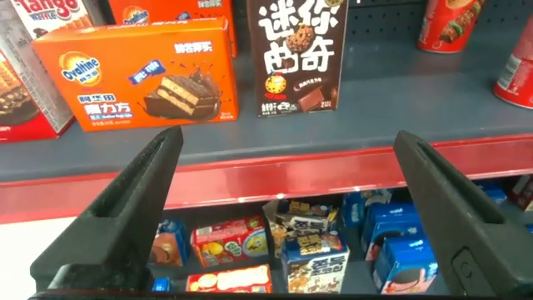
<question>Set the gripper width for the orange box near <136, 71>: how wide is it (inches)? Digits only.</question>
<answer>4.0</answer>
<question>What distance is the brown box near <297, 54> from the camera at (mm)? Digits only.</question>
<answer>266</answer>
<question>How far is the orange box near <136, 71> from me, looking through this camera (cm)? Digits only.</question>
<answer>26.7</answer>
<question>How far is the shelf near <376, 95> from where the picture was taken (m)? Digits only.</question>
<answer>0.333</answer>
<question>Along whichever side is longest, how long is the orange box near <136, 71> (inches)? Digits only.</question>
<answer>6.9</answer>
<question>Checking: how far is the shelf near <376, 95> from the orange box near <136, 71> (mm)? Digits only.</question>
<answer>269</answer>
